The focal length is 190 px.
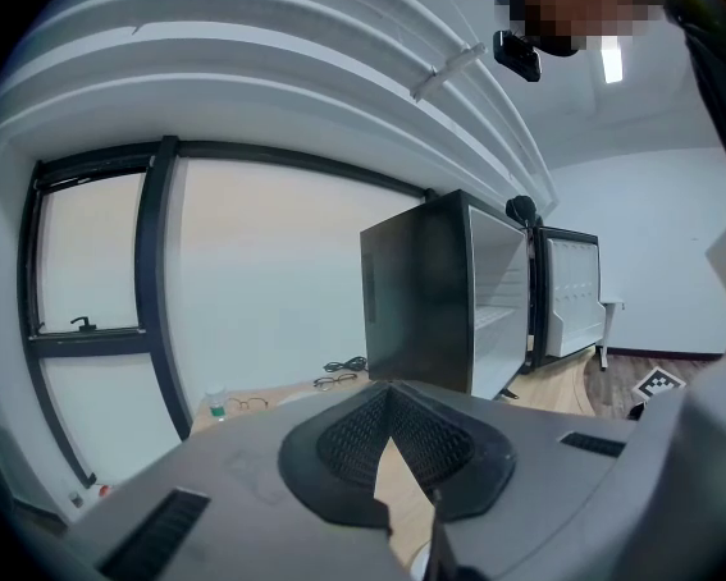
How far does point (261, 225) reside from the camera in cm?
84.8

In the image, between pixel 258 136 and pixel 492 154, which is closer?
pixel 258 136

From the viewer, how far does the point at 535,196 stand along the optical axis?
160.6cm

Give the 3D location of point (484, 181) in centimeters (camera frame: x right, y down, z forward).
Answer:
(103.3, -95.8, 134.3)

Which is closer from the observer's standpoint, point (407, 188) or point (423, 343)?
point (423, 343)

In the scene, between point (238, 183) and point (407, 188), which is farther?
point (407, 188)

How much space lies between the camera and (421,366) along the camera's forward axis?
38.2 cm

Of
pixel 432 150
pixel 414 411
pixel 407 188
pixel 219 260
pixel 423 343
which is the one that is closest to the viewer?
pixel 414 411

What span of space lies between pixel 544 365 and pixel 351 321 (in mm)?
908

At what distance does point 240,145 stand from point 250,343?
0.940 m

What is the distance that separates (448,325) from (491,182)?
1.782m

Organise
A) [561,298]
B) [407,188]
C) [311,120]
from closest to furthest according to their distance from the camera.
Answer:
[561,298]
[311,120]
[407,188]

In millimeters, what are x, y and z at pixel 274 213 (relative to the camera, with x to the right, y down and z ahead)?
(-434, -372, 873)

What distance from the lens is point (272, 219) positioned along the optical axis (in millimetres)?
867

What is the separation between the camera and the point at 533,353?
47.5 cm

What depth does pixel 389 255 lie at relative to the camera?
44.5cm

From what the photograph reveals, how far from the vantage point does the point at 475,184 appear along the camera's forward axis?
1.260 m

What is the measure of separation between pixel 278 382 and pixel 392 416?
0.980 m

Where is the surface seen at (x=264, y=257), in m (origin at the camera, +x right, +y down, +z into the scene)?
(-0.461, -0.150, 0.858)

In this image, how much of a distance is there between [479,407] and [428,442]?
0.028 metres

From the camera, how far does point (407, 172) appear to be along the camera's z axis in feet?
3.585

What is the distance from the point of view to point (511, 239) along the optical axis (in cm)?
47.2

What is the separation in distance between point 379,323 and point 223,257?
2.471 ft
